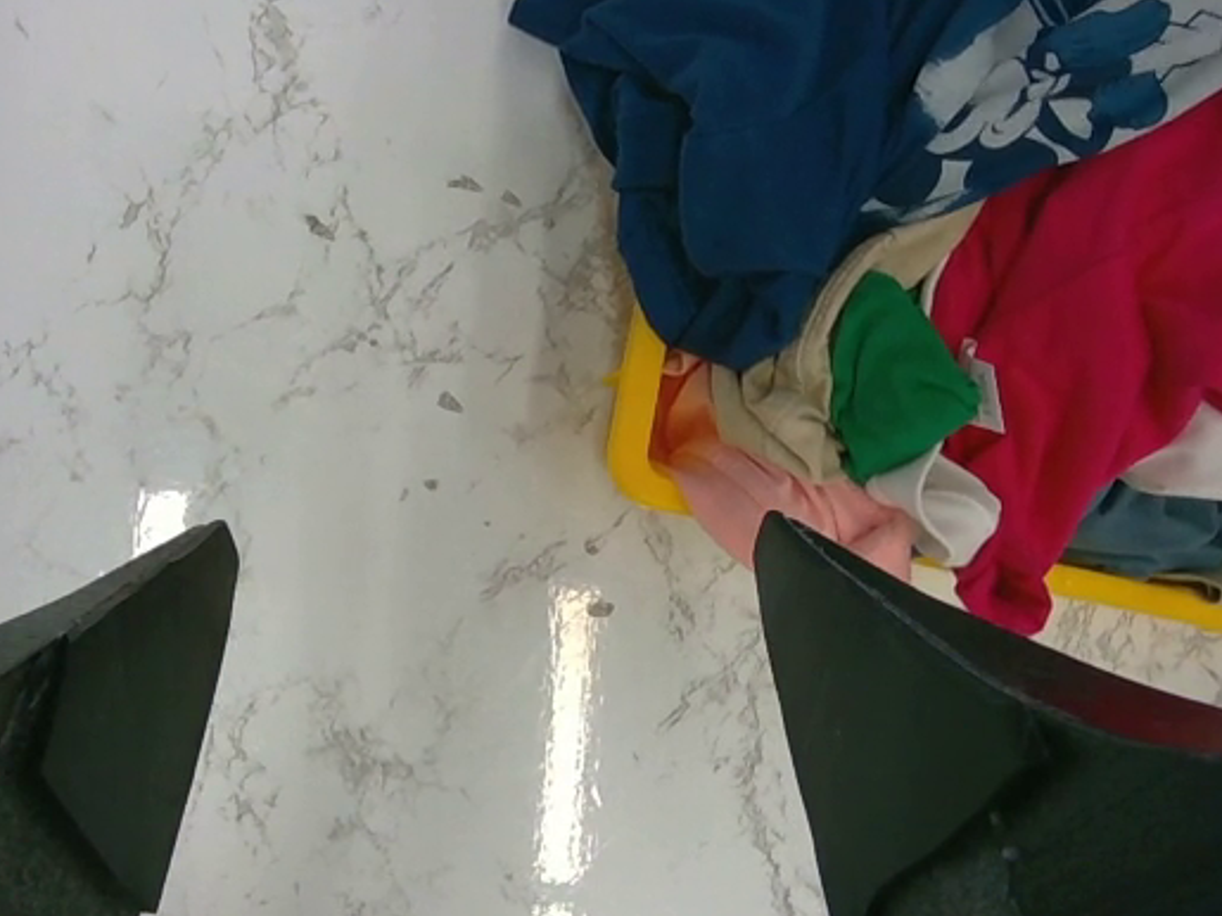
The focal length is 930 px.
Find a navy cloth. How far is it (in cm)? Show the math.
Position in the image: (786, 32)
Opposite edges: (584, 112), (1175, 112)
Span in the image = 1175 - 584 = 591 px
Actual span ≈ 18.9 cm
Distance from the camera = focal length × actual span / span in the image = 930 × 18.9 / 591 = 29.7 cm
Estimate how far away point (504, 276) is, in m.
0.385
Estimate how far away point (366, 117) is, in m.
0.380
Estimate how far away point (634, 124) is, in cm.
31.1
